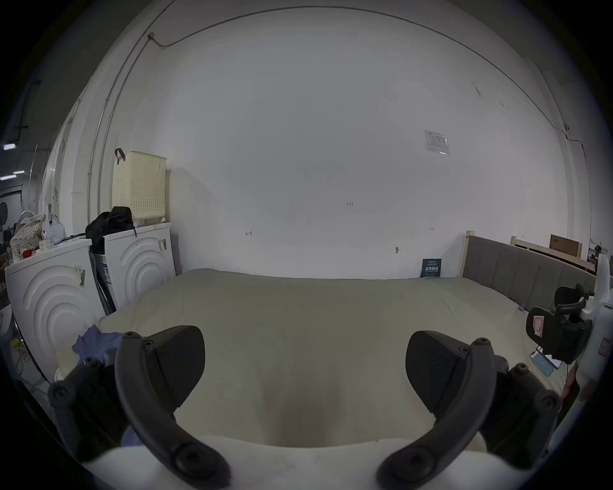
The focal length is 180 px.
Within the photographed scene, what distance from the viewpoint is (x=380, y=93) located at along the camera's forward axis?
2.932 feet

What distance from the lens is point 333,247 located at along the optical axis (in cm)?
111.6

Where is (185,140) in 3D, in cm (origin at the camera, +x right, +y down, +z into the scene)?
(-92.2, -80.0, 102.1)

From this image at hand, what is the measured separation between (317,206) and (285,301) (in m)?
0.590

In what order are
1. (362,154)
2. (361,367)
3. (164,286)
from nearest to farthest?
(361,367) → (164,286) → (362,154)

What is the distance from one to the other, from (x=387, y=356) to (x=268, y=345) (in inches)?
14.07

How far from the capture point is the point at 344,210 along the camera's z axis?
107.2 centimetres

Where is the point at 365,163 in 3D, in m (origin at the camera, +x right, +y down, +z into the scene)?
(0.362, -0.506, 1.009)

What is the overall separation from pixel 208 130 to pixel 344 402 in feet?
5.191

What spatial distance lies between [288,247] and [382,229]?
601 mm

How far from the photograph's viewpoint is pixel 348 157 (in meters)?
1.008

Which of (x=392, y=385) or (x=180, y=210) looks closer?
(x=392, y=385)

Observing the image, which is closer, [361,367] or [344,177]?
[361,367]

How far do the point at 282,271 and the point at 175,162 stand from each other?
46.43 inches

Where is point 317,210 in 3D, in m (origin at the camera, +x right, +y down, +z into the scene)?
(0.062, -0.214, 1.080)

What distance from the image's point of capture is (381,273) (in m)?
1.131

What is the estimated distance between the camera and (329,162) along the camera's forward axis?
101.9cm

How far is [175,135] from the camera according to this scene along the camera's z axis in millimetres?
1013

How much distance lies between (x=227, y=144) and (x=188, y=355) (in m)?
1.296

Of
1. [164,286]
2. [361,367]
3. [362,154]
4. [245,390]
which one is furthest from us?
[362,154]

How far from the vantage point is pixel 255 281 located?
101.4cm

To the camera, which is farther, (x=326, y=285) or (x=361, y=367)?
(x=326, y=285)

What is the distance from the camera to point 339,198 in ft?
3.475
